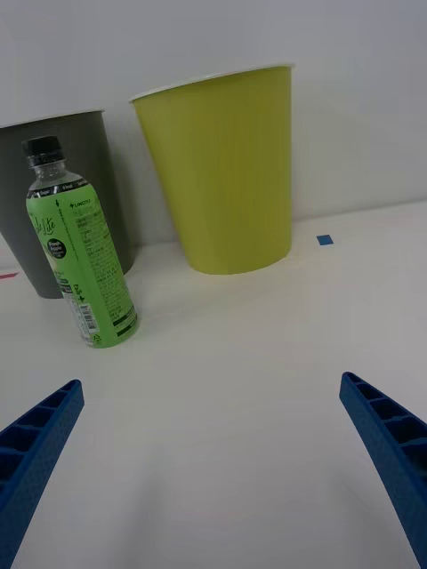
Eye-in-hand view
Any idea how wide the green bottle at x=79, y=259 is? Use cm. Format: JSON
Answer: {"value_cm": 6.4}
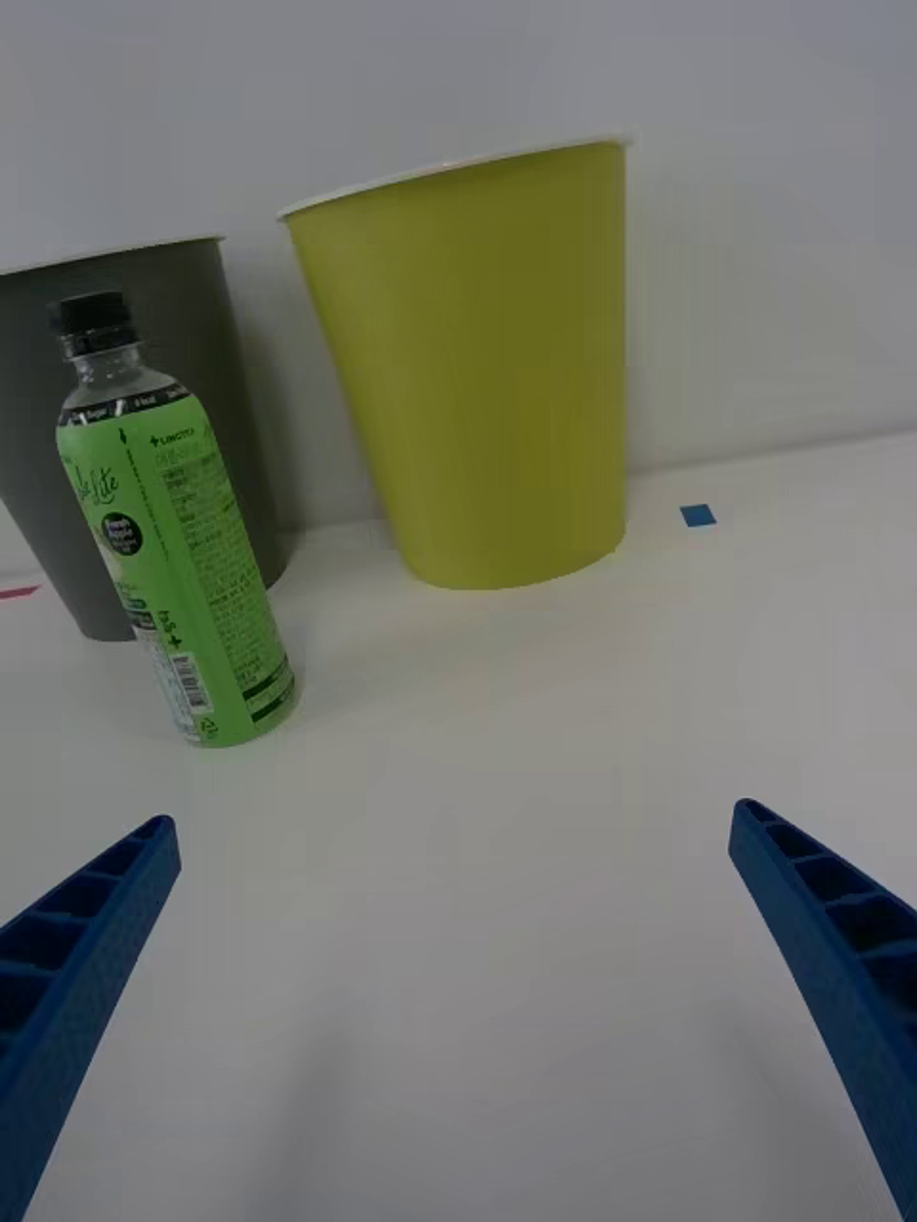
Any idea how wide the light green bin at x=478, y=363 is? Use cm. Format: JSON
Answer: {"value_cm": 16.9}
